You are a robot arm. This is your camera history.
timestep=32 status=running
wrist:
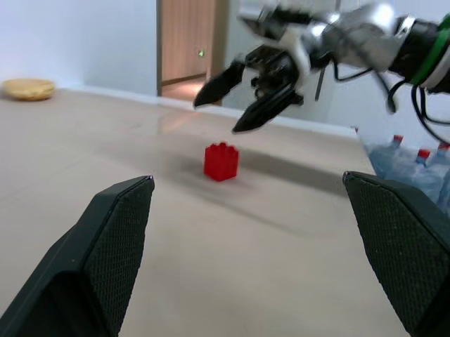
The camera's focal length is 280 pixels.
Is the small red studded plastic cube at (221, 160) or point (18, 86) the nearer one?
small red studded plastic cube at (221, 160)
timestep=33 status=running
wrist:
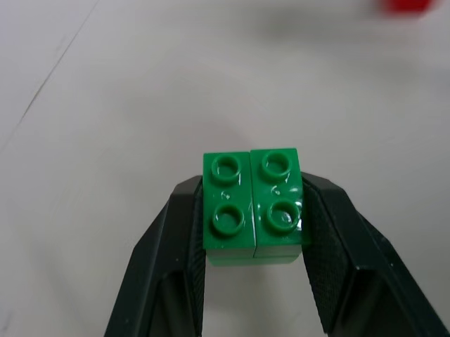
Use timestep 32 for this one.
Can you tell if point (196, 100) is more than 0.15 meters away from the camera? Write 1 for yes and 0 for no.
1
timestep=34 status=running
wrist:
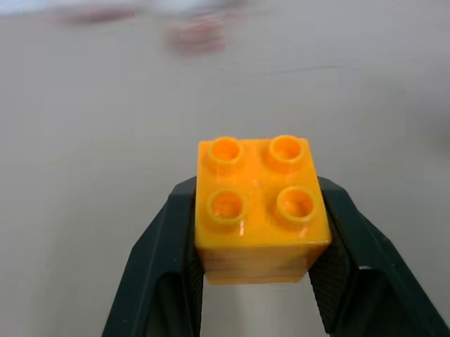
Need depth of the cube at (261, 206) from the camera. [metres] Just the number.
0.069
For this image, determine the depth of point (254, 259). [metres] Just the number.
0.071
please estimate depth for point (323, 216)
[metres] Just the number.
0.068
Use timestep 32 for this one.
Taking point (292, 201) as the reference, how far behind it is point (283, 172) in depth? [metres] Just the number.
0.069
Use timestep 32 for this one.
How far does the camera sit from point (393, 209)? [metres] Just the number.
0.073
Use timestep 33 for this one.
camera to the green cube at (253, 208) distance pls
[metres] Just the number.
0.083
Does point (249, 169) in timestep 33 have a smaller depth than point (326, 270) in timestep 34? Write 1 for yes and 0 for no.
0
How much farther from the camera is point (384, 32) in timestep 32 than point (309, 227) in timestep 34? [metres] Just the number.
0.224
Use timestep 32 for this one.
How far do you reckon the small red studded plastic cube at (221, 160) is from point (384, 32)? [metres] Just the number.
0.222
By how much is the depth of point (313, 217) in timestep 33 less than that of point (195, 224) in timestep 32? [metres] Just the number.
0.178
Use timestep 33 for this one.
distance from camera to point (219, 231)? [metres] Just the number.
0.079
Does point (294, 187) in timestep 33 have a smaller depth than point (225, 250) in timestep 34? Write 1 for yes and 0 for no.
0
